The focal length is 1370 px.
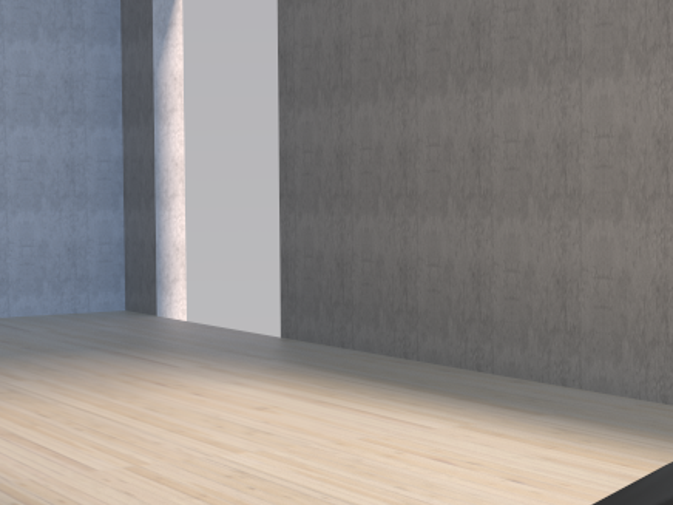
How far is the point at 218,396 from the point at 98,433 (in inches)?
31.3

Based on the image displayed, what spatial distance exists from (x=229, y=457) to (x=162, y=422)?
63cm

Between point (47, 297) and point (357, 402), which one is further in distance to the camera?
point (47, 297)

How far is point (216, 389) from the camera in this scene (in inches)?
198

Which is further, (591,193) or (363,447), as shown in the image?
(591,193)

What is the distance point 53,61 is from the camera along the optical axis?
8.09 meters

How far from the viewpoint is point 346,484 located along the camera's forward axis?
3.42m

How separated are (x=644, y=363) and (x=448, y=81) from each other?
152 cm

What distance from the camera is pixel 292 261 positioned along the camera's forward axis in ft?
21.9

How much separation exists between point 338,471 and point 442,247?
222 centimetres

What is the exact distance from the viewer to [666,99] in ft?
15.1

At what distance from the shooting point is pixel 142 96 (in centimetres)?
808

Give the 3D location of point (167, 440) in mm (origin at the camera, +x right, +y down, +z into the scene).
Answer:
(-498, 555, 4021)

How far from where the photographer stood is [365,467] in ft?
11.9

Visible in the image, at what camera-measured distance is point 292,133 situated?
21.8ft

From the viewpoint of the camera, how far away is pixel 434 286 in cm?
572

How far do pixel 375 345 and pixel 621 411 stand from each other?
1.77 meters

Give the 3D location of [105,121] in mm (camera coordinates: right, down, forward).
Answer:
(-1400, -796, 8283)

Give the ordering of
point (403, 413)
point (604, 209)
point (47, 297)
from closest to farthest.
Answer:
point (403, 413), point (604, 209), point (47, 297)

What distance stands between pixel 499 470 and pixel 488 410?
971mm

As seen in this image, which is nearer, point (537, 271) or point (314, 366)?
point (537, 271)

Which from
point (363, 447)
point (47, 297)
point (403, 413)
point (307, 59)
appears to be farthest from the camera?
point (47, 297)

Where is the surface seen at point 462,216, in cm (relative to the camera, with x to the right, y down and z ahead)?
(51, -14, 555)
